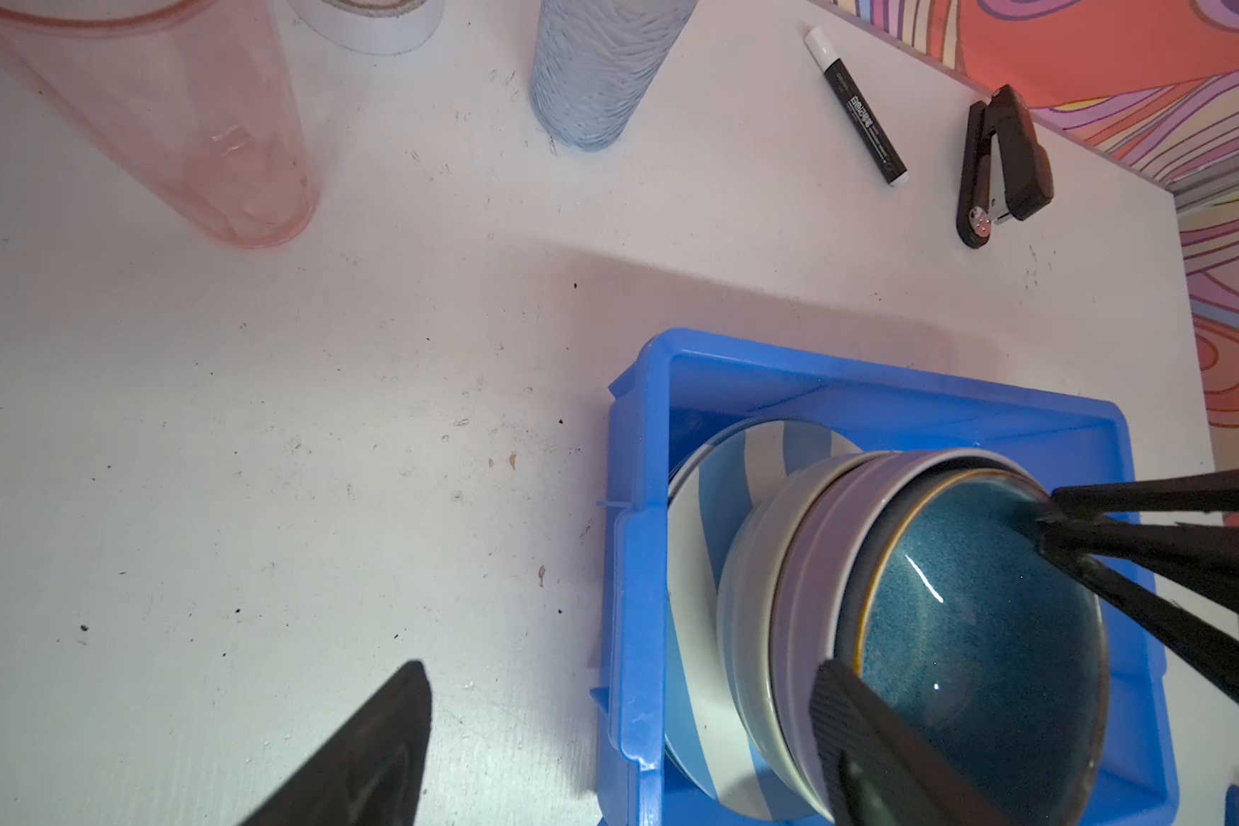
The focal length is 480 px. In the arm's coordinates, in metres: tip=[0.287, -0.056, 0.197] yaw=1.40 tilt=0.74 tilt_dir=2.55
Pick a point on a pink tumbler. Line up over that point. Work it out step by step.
Pink tumbler: pixel (166, 78)
Going straight down, the gripper lands at: (499, 583)
Gap right in the picture ≈ -0.121 m
Gap up in the picture ≈ 0.154 m
Picture right, in the arm's axes = (cos(yaw), sin(yaw)) = (cos(1.40), sin(1.40)) = (0.170, 0.985)
Picture up, in the arm's axes = (-sin(yaw), cos(yaw)) = (-0.985, 0.170)
Move = gap right × picture right + gap up × picture up = -0.121 × (0.170, 0.985) + 0.154 × (-0.985, 0.170) = (-0.172, -0.093) m
New position = tip + move = (0.287, -0.056) + (-0.172, -0.093) = (0.115, -0.149) m
Length of the move = √((-0.172)² + (-0.093)²) = 0.196 m
Lined up to begin with (within 0.02 m)? 0.196 ≥ 0.02, so no
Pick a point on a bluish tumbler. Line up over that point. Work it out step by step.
Bluish tumbler: pixel (602, 45)
Going straight down, the gripper lands at: (499, 583)
Gap right in the picture ≈ 0.027 m
Gap up in the picture ≈ 0.251 m
Picture right, in the arm's axes = (cos(yaw), sin(yaw)) = (cos(1.40), sin(1.40)) = (0.170, 0.985)
Picture up, in the arm's axes = (-sin(yaw), cos(yaw)) = (-0.985, 0.170)
Move = gap right × picture right + gap up × picture up = 0.027 × (0.170, 0.985) + 0.251 × (-0.985, 0.170) = (-0.243, 0.069) m
New position = tip + move = (0.287, -0.056) + (-0.243, 0.069) = (0.044, 0.013) m
Length of the move = √((-0.243)² + 0.069²) = 0.253 m
Lined up to begin with (within 0.02 m)? 0.253 ≥ 0.02, so no
